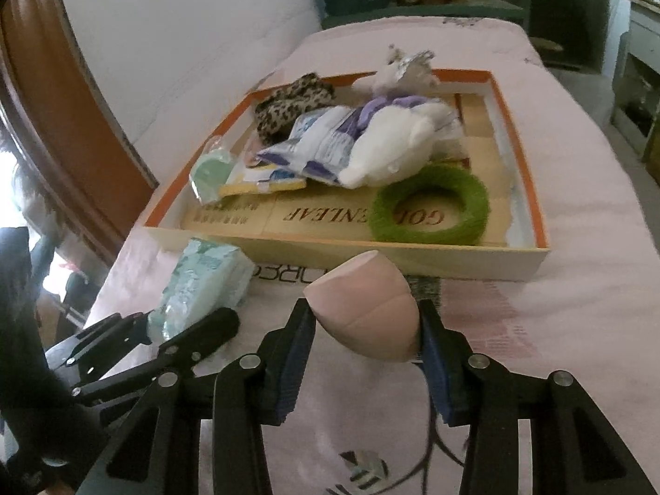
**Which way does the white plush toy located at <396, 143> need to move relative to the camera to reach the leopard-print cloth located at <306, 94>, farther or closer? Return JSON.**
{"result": "farther"}

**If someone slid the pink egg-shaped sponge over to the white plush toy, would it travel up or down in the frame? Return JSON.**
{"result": "up"}

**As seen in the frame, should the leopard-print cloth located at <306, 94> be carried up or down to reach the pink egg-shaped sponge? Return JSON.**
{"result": "down"}

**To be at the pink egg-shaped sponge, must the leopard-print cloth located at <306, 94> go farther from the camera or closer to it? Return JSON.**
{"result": "closer"}

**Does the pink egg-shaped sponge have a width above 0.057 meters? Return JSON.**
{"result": false}

